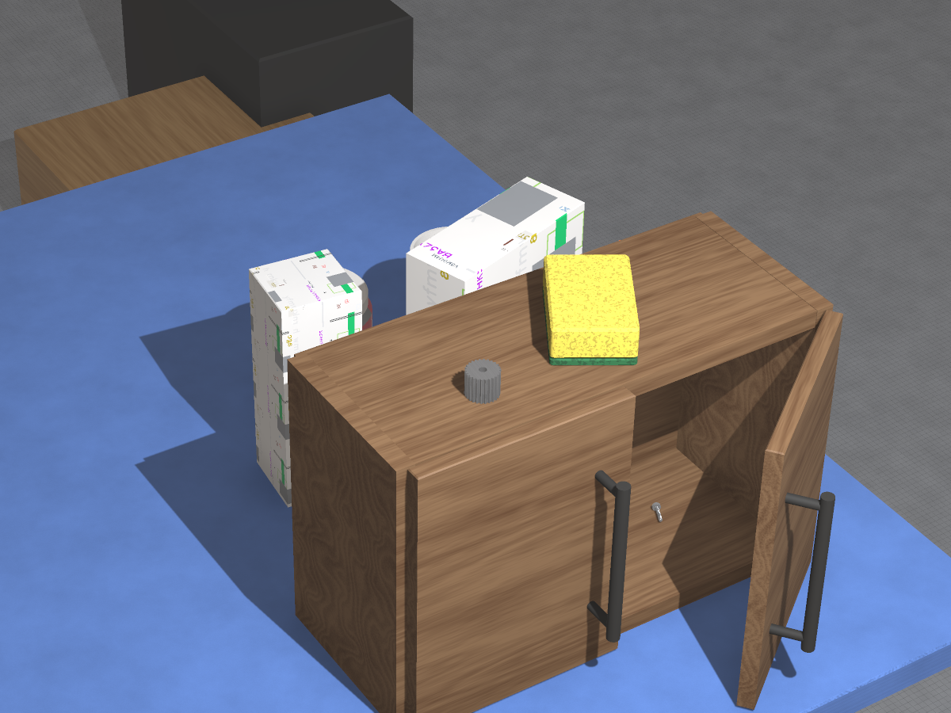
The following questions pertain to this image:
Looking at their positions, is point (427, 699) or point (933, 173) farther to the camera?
point (933, 173)

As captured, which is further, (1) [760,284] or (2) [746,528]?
(2) [746,528]

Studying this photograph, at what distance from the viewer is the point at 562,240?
2.026m

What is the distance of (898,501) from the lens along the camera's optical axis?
11.228 feet

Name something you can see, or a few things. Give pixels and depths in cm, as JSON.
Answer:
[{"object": "sponge", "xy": [590, 310], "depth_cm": 180.9}]

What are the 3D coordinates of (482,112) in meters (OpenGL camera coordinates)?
(0.012, 0.425, -4.266)

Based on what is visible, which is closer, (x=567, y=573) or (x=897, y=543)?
(x=567, y=573)

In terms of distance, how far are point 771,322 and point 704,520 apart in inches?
9.58

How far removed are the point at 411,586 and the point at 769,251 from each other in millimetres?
2249

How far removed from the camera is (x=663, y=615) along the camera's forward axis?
6.440 ft

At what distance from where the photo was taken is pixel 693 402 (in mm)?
2067

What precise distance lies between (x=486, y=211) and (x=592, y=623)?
35.6 centimetres

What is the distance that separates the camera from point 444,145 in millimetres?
2544

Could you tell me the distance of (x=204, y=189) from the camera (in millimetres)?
2465

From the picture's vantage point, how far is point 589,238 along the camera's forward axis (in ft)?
12.956

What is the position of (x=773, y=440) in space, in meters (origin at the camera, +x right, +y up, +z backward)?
(0.211, -0.060, -1.740)

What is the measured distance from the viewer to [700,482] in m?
2.077

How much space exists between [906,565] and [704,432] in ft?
0.654
